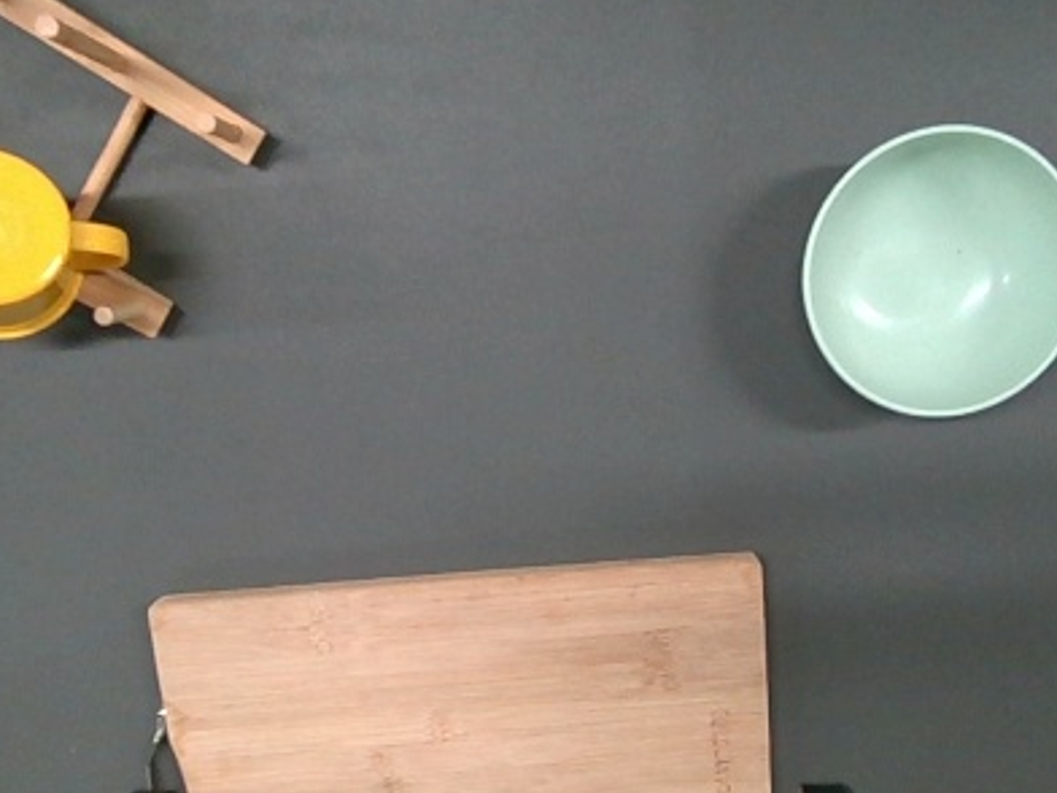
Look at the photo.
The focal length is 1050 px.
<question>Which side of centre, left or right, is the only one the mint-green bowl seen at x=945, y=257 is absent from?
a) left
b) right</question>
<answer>a</answer>
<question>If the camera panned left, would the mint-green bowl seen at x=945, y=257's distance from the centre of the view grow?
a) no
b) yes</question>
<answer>b</answer>
